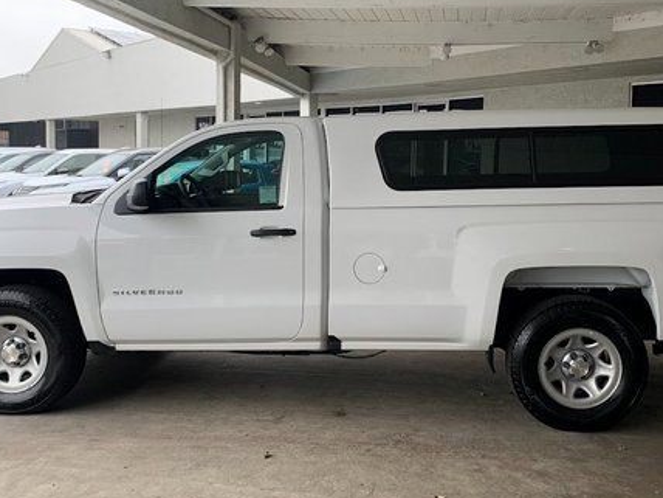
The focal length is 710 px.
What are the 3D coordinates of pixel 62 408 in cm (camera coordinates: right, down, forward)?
(-185, 109, 499)

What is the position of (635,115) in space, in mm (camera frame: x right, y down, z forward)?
(1988, -870, 4533)

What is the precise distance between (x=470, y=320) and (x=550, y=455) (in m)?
0.91

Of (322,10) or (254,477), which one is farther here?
(322,10)

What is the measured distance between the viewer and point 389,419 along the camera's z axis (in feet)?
15.7

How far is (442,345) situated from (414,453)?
723 mm

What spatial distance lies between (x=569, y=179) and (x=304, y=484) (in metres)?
2.44

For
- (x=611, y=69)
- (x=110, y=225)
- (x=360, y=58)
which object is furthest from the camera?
(x=360, y=58)

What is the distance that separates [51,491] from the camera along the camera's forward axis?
3801 mm

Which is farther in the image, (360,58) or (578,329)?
(360,58)

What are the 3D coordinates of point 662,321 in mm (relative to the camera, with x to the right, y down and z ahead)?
(2048, 449, 4363)

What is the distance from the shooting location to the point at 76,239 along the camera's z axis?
4.67m

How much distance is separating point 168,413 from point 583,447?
2.70 meters

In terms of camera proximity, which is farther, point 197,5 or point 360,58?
point 360,58

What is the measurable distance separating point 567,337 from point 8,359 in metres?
3.70

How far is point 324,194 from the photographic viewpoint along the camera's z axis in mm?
4579

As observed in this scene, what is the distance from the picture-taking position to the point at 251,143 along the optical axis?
4766 mm

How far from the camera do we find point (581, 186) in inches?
174

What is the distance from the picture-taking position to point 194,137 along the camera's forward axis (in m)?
4.73

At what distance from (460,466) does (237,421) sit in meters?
1.52

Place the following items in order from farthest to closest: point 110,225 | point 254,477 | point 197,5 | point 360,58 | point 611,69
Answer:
point 360,58, point 611,69, point 197,5, point 110,225, point 254,477

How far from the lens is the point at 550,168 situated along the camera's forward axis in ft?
14.7

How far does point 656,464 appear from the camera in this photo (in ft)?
13.3
